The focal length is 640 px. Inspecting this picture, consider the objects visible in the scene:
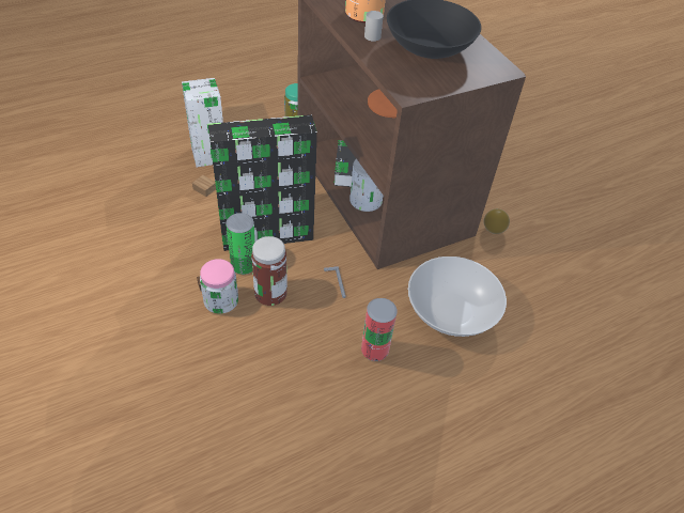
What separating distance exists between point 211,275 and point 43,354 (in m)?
0.337

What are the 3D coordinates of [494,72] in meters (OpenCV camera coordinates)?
(0.268, -0.325, 1.132)

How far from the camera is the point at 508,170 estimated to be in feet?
5.223

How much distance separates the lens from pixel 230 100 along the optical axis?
171.3 centimetres

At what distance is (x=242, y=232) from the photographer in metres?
1.229

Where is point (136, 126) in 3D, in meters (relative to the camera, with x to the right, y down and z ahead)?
(-0.519, -0.328, 1.621)

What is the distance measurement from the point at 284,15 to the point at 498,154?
106.3cm

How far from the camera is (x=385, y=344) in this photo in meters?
1.168

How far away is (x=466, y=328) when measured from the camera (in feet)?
4.140

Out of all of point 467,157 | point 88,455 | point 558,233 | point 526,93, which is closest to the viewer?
point 88,455

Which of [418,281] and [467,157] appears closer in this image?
[467,157]

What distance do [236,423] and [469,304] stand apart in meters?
0.520

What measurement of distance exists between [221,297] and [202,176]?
384mm

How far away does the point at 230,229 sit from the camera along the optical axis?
4.038 ft

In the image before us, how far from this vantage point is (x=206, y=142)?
148.9 cm

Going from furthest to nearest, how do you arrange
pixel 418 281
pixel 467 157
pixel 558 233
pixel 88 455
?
pixel 558 233 → pixel 418 281 → pixel 467 157 → pixel 88 455

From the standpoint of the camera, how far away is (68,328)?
3.996 ft

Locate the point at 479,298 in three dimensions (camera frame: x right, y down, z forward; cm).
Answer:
(27.9, 8.6, 130.7)

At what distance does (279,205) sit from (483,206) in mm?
433

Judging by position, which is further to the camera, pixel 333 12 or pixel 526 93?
pixel 526 93

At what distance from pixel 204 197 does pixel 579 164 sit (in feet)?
3.062

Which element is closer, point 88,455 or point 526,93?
point 88,455

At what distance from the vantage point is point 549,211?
1.505m
